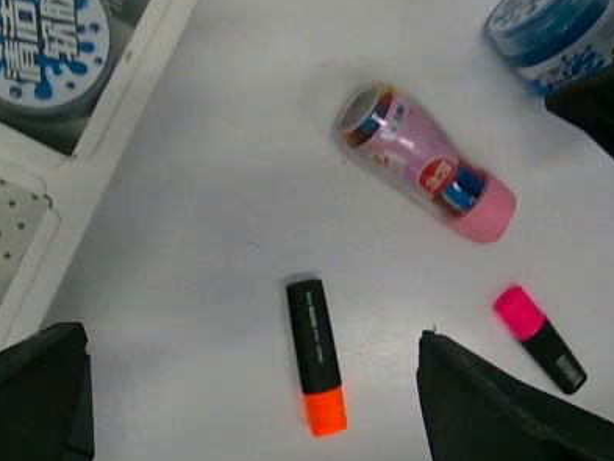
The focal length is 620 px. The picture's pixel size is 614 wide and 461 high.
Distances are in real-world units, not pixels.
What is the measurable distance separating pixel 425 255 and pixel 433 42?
0.455 feet

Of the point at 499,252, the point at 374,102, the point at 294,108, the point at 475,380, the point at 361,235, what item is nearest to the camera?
the point at 475,380

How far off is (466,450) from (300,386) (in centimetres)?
30.6

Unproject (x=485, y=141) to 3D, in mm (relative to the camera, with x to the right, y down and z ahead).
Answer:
(121, -60, 430)

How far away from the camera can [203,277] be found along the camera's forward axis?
0.375 metres

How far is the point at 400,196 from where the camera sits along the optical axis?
0.414m

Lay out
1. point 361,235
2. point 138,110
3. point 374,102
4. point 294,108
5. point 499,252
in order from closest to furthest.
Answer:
point 138,110 < point 374,102 < point 294,108 < point 361,235 < point 499,252

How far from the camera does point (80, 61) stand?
0.249 meters

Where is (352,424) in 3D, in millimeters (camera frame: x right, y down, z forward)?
(32, 136, 424)

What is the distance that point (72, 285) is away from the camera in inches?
13.74

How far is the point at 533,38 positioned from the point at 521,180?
104mm

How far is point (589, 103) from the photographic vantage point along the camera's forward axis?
346 mm

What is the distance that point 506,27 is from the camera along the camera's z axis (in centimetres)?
38.9

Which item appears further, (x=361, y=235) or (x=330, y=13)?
(x=361, y=235)

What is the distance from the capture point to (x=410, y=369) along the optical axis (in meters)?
0.434

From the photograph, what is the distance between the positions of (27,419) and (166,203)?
258mm

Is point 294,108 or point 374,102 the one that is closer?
point 374,102

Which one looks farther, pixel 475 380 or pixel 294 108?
pixel 294 108

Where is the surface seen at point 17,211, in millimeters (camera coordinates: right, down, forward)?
(-151, -10, 312)

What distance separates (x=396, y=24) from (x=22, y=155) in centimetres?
26.2

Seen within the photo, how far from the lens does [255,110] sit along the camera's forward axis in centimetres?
37.3

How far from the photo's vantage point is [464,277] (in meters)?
0.439
